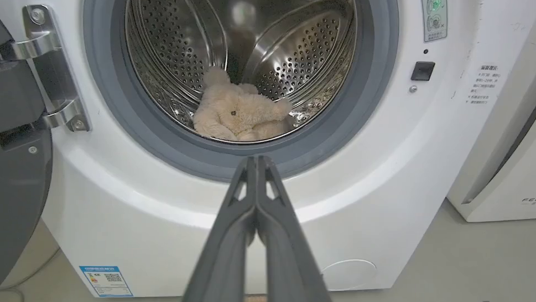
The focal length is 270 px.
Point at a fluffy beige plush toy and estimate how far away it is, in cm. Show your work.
Pixel: (238, 115)
Edge pixels: (202, 99), (289, 122)
Span in pixels = √((289 - 202)² + (122 - 99)²) = 90 px
Physical span ≈ 16.6 cm
Depth = focal length × physical span / span in pixels = 270 × 16.6 / 90 = 49.8 cm
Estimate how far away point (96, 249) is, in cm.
43.9
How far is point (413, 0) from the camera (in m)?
0.268
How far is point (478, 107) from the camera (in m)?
0.318
